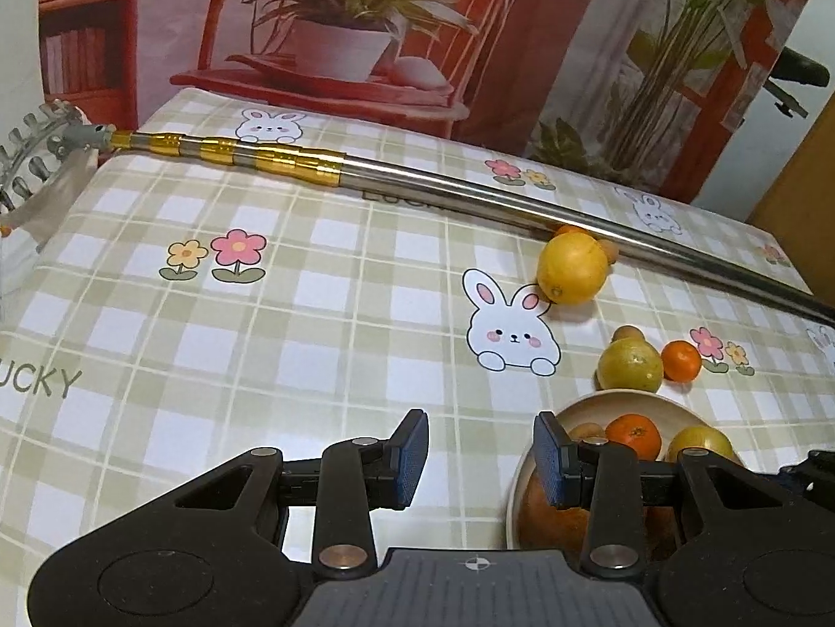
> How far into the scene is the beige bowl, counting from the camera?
282 mm
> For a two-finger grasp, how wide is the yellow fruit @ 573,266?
56 mm
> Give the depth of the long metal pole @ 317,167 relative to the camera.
360 mm
